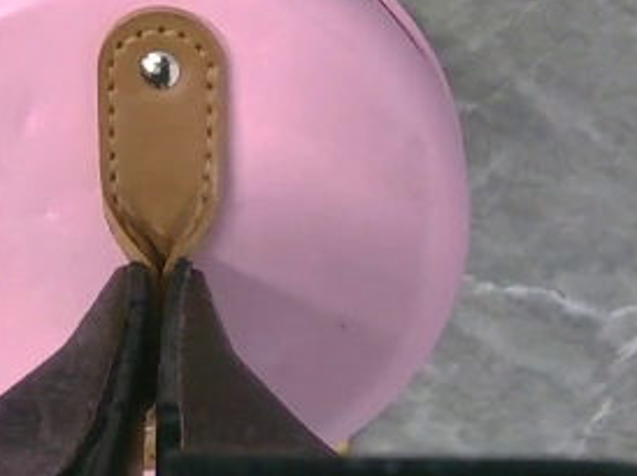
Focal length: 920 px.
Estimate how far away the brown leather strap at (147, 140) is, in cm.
14.4
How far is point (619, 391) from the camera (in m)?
0.357
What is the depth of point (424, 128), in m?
0.141
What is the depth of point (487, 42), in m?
0.313
